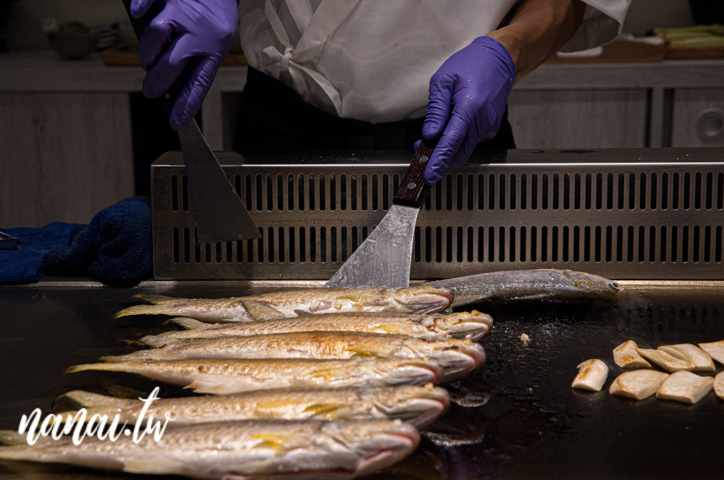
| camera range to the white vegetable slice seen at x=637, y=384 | 98 cm |
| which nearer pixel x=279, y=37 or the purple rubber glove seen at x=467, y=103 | the purple rubber glove seen at x=467, y=103 |
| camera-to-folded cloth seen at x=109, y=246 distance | 125 cm |
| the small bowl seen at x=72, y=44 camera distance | 217 cm |
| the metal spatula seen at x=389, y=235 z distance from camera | 118 cm |
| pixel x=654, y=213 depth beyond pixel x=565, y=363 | 20 cm |
